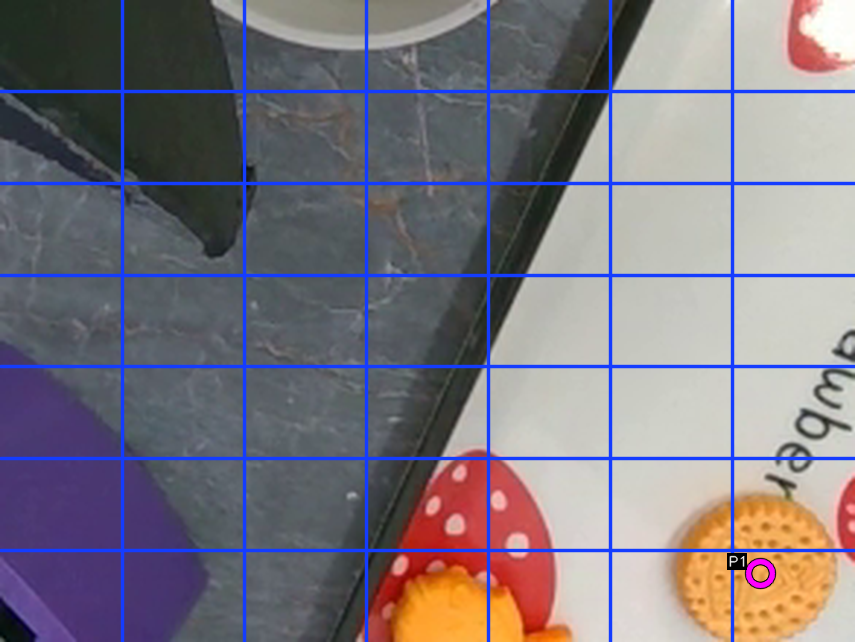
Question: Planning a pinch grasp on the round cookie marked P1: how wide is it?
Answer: 4.8cm

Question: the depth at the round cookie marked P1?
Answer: 37.4cm

